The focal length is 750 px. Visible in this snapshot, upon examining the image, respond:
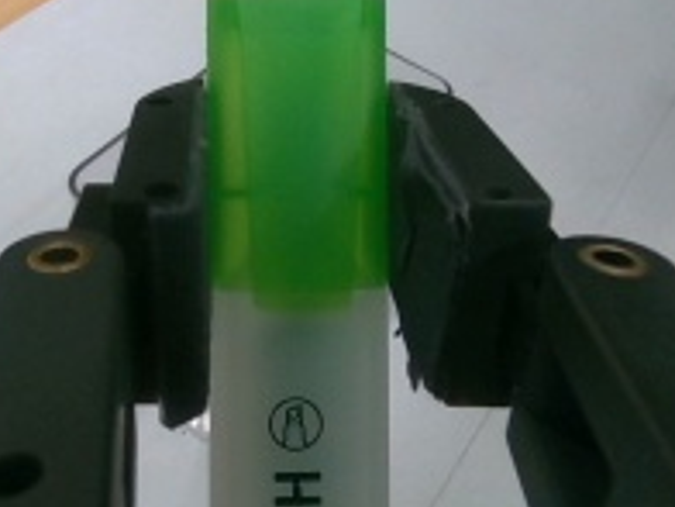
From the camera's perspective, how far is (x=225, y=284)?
8.6 centimetres

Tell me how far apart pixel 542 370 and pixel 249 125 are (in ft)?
0.137

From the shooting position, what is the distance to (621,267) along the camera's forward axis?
0.082 metres

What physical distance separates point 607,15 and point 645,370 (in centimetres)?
43.8

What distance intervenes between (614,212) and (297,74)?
1.003 ft

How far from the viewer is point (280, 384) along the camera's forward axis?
0.085 m

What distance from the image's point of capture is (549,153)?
0.379 meters

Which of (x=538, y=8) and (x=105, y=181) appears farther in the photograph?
(x=538, y=8)

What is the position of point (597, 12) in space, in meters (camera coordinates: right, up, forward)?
(0.152, 0.143, 0.455)

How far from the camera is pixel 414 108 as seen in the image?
9.9 centimetres

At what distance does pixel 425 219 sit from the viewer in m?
0.089

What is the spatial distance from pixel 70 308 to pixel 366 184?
0.041 metres

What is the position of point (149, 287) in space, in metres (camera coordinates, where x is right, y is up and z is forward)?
(-0.020, -0.004, 0.077)

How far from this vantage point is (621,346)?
0.068 meters

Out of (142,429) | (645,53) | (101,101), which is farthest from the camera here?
(645,53)

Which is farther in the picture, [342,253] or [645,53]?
[645,53]

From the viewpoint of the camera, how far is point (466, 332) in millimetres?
85

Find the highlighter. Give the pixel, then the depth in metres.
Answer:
(297,322), 0.086 metres
